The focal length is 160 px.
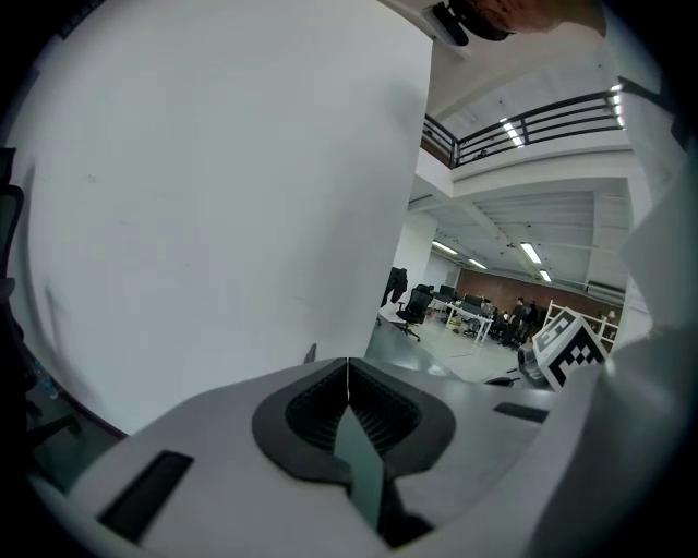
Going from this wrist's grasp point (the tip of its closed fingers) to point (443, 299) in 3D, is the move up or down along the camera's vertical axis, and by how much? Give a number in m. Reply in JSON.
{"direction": "down", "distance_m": 0.726}

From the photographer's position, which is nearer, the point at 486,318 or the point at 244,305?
the point at 244,305

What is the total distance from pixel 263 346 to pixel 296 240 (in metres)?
0.222

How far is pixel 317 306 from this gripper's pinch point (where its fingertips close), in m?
0.222

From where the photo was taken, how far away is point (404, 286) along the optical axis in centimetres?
299.5

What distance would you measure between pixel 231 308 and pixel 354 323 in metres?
0.253

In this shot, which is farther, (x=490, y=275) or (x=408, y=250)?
(x=490, y=275)

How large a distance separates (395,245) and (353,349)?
0.258 metres

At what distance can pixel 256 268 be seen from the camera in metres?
0.274

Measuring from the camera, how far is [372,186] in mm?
315

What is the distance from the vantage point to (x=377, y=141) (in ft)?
0.984

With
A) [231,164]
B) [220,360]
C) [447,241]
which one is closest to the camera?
[231,164]

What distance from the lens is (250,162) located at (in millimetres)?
236

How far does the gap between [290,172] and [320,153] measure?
0.071 metres

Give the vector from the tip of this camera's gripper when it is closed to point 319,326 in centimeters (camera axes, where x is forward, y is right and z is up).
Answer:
(21.9, -6.7, -4.7)

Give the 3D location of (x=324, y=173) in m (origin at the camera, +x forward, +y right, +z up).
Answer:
(0.282, -0.044, 0.199)

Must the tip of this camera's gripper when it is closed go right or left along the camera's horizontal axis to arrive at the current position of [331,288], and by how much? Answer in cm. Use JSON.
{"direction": "left", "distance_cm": 4.1}

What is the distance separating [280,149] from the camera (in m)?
0.249

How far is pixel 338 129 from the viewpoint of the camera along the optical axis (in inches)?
10.68

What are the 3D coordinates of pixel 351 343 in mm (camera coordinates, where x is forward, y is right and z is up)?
(363, 9, -153)

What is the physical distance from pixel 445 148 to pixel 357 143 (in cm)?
336.3

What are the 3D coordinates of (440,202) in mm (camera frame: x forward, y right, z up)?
(2663, 1720, 1413)

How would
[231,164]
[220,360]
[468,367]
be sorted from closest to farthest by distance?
[231,164] < [220,360] < [468,367]

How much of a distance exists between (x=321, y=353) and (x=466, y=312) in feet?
18.375

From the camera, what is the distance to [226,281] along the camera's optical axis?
0.259m

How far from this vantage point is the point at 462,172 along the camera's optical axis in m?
1.968

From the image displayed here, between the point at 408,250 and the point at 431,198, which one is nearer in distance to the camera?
the point at 431,198
